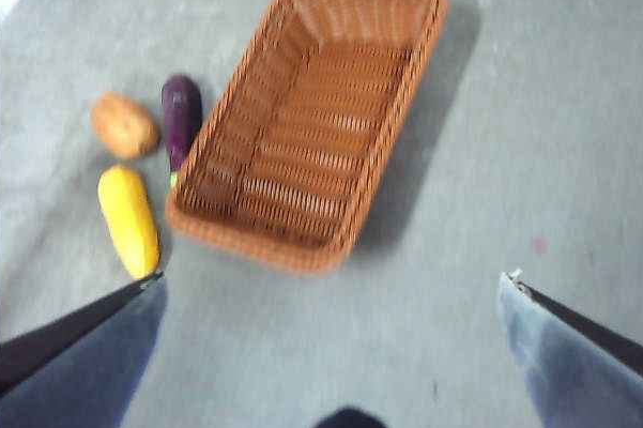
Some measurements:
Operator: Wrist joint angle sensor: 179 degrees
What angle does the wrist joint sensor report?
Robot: The wrist joint sensor reports 179 degrees.
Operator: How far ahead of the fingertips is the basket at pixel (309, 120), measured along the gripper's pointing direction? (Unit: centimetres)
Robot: 37.7
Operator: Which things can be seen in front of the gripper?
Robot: There is a brown woven basket, a long yellow item, a dark purple eggplant and a brown potato-like item on a grey surface.
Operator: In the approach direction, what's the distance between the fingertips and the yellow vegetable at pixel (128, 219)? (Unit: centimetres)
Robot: 33.5
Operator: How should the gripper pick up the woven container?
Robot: Grip it by its rim.
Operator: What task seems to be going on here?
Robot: The robot seems to be getting ready to sort or pack items.
